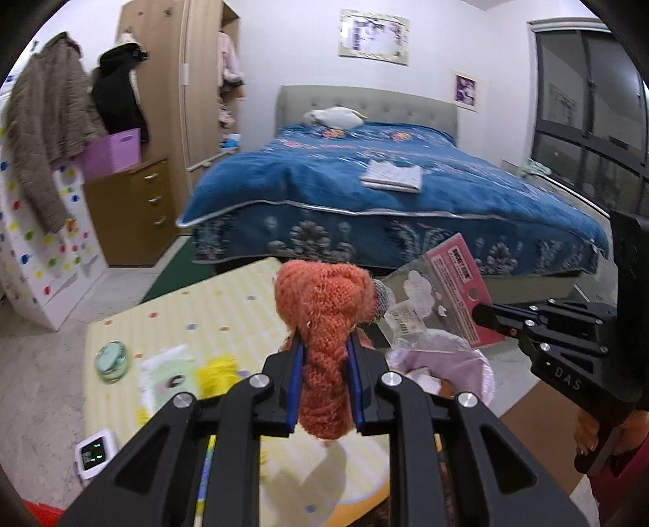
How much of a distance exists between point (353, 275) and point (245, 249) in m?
0.58

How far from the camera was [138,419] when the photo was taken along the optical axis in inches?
8.71

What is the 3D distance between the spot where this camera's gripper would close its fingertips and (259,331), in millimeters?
270

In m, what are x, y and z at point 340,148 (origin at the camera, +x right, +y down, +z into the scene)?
(0.083, -0.623, 1.130)

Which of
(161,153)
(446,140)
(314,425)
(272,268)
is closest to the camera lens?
(314,425)

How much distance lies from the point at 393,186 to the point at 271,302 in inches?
15.60

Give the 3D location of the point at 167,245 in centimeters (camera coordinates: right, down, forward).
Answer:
(-101.1, -18.5, 138.3)

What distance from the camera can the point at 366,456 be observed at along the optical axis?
0.22m

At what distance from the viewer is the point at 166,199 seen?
1.29m

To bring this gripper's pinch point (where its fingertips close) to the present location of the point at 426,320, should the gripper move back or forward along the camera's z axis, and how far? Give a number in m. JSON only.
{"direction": "forward", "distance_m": 0.063}

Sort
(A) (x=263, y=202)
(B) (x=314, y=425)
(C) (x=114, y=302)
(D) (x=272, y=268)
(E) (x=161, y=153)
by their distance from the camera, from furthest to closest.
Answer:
1. (E) (x=161, y=153)
2. (C) (x=114, y=302)
3. (A) (x=263, y=202)
4. (D) (x=272, y=268)
5. (B) (x=314, y=425)

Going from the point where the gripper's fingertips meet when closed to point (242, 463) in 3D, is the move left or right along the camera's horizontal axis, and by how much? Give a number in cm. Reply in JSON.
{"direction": "left", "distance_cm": 1.9}

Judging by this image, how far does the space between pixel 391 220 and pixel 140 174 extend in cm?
129.4

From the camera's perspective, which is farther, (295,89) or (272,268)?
(295,89)

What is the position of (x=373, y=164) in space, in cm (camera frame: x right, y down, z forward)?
(16.1, -35.6, 74.7)

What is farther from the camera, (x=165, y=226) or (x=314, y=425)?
(x=165, y=226)

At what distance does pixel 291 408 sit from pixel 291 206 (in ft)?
1.80

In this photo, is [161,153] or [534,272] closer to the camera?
[534,272]

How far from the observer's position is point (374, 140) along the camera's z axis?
175.8cm

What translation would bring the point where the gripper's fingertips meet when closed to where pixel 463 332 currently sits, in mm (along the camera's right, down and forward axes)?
(113, 12, 45)

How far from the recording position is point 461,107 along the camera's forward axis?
2037 mm

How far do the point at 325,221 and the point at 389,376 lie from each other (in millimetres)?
544

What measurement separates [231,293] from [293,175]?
0.30 meters

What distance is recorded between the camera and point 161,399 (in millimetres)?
254

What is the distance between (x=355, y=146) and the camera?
1.31 meters

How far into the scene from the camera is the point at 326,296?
108 mm

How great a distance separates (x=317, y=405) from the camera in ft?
0.31
